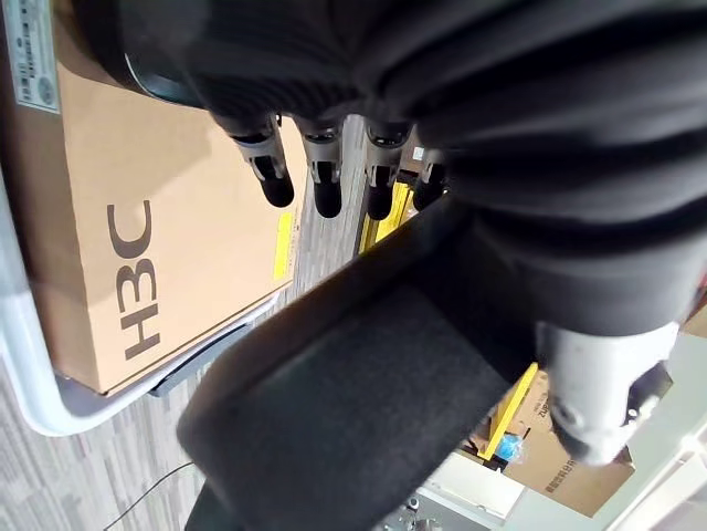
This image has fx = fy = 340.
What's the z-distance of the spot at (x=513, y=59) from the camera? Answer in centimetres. 4.5
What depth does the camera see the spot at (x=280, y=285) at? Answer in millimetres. 595
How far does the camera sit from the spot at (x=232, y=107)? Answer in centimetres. 9.5
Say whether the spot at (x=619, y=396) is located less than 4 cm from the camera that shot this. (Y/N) N
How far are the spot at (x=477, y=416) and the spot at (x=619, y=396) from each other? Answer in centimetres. 3.0
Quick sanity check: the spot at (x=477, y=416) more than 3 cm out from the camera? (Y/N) Y
